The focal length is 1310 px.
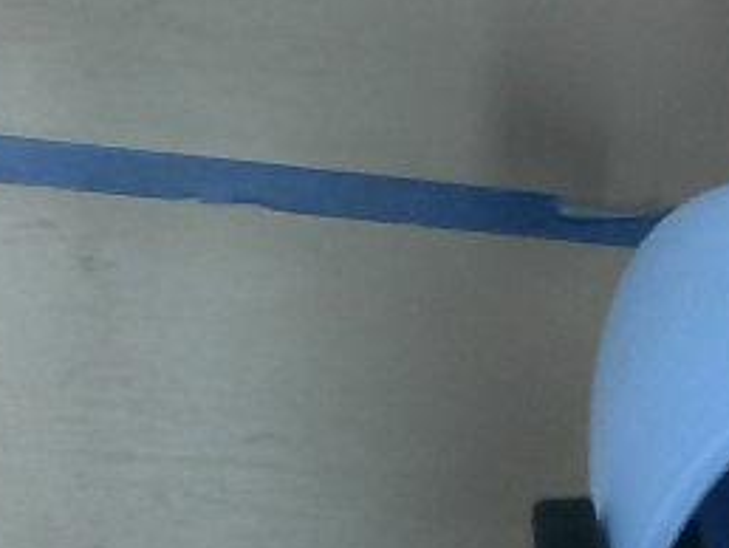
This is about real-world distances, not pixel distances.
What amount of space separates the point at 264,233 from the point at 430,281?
0.039m

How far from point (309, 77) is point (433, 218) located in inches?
1.65

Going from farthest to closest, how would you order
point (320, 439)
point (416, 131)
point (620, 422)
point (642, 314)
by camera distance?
point (320, 439), point (416, 131), point (642, 314), point (620, 422)

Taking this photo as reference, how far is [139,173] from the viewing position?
296mm

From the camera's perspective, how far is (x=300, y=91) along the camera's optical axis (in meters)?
0.289

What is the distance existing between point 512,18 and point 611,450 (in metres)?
0.138

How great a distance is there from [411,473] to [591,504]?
15.5 cm

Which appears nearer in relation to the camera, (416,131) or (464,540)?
(416,131)

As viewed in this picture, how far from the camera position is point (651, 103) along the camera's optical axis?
284 millimetres

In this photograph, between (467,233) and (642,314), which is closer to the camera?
(642,314)

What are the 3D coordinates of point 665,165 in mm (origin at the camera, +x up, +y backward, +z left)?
(24, -287, -67)

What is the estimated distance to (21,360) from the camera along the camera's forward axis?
1.017 ft

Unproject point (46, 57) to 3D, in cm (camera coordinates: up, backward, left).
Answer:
(4.7, -29.1, 6.9)

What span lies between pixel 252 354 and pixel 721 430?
0.180 meters

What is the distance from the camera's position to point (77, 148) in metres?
0.295

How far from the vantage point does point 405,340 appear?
0.303m

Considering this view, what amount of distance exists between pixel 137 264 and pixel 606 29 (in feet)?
0.383

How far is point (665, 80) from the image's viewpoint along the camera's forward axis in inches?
11.10

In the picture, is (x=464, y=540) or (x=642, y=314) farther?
(x=464, y=540)

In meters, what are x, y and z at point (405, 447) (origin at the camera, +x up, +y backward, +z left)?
(-0.040, -0.310, -0.010)

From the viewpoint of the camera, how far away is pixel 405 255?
297 millimetres

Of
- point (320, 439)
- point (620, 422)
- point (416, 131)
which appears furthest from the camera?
point (320, 439)

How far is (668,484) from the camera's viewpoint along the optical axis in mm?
140
